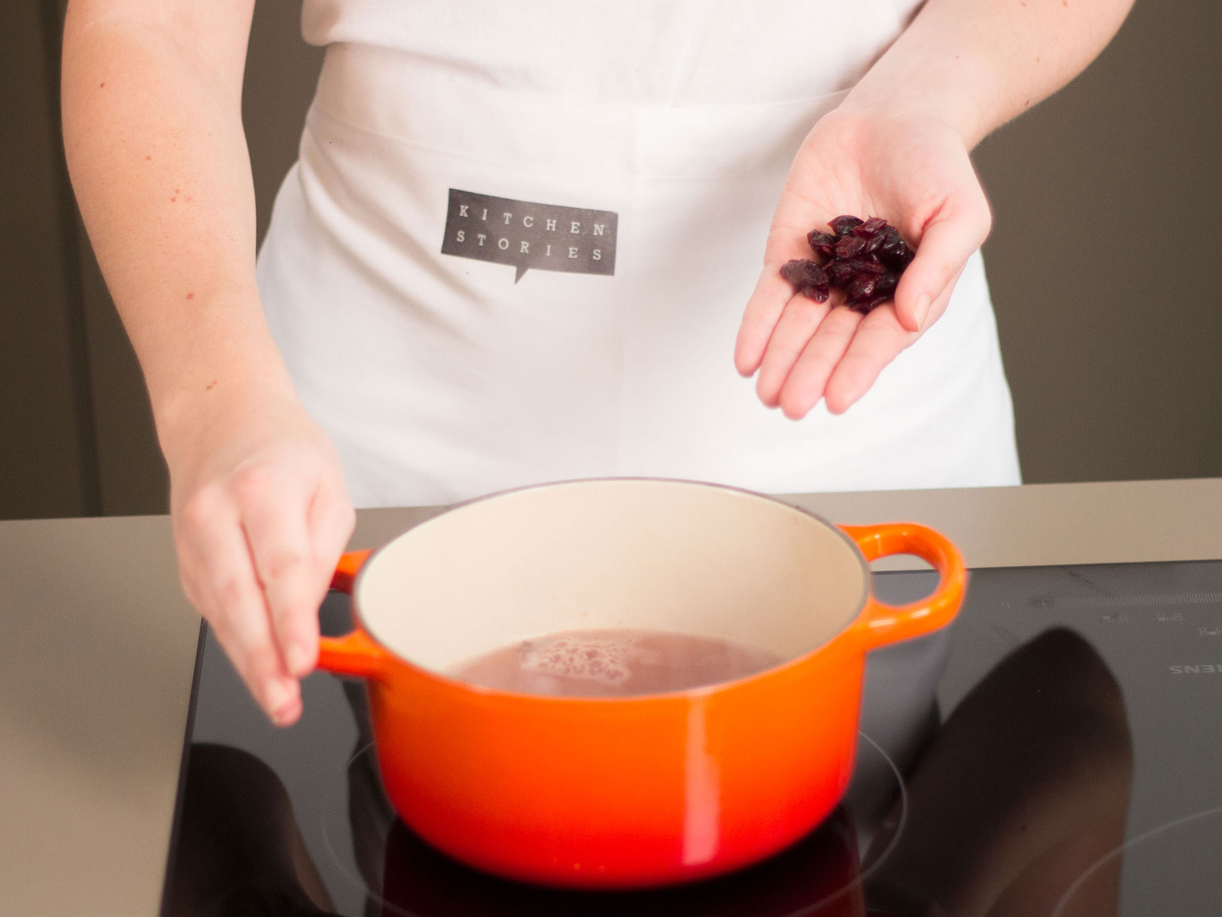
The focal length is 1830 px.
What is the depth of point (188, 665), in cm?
93.6
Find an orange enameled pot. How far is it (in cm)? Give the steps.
Location: (637, 744)
Opposite edges: (373, 704), (954, 612)
Span in pixels = sqrt((954 - 373)^2 + (704 - 612)^2) = 588 px
Physical span ≈ 24.1 cm
Depth = focal length * physical span / span in pixels = 1830 * 24.1 / 588 = 75.0 cm
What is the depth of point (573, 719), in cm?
69.6
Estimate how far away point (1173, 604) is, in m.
0.99
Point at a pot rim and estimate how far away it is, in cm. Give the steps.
Location: (614, 699)
Opposite edges: (353, 619), (870, 593)
Span in pixels = sqrt((870 - 353)^2 + (619 - 593)^2) = 518 px
Physical span ≈ 20.0 cm
Depth = focal length * physical span / span in pixels = 1830 * 20.0 / 518 = 70.7 cm
